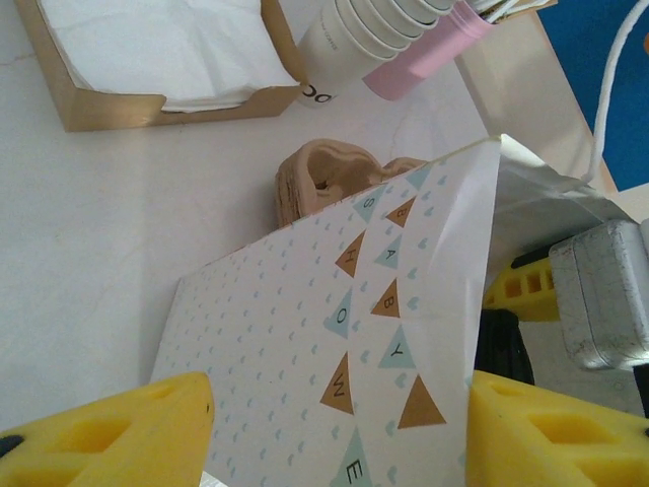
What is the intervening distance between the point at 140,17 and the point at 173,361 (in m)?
0.264

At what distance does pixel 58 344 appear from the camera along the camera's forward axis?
0.256 meters

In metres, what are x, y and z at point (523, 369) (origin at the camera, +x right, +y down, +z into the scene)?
(0.103, 0.066, 0.205)

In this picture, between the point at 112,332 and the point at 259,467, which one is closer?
the point at 259,467

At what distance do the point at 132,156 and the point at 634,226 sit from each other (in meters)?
0.326

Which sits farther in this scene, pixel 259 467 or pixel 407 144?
pixel 407 144

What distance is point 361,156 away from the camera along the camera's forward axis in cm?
37.2

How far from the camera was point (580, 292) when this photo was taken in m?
0.118

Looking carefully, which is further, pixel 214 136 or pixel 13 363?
pixel 214 136

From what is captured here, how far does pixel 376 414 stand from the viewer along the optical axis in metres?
0.098

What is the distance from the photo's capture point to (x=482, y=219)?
10.1 centimetres

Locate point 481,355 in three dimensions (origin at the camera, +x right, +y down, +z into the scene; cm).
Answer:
(7.5, 5.4, 19.1)

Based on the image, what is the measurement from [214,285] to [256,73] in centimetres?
22.1

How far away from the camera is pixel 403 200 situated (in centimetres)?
12.4

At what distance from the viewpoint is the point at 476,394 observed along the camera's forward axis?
0.258ft

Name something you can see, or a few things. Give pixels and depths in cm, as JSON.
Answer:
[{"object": "napkin box", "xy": [153, 52], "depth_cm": 30.9}]

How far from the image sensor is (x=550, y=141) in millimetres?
718

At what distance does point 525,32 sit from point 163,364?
0.768 metres
